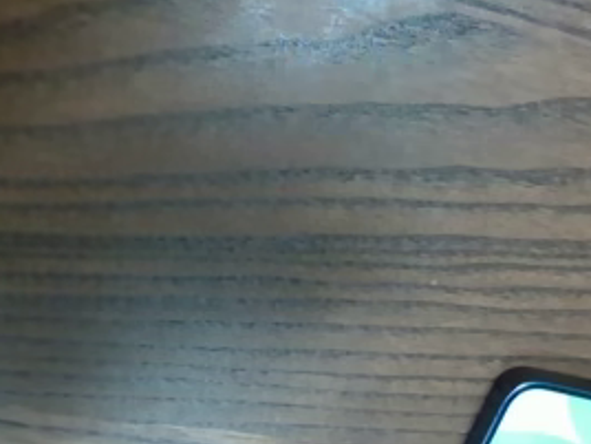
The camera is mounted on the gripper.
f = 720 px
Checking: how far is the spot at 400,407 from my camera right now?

Roughly 20.2 centimetres.

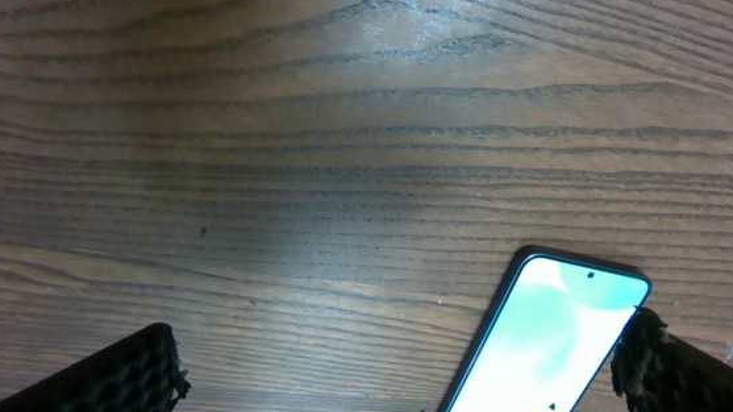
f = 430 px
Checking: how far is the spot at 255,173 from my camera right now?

Roughly 17.4 centimetres.

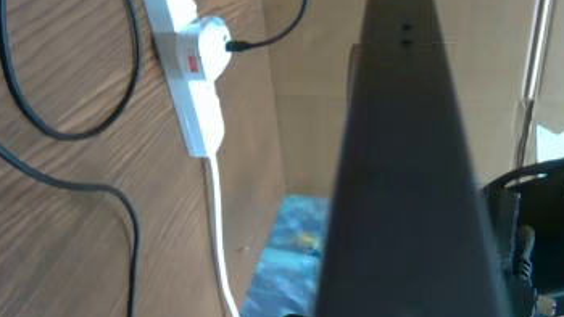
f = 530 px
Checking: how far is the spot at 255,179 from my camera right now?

Roughly 83.7 centimetres.

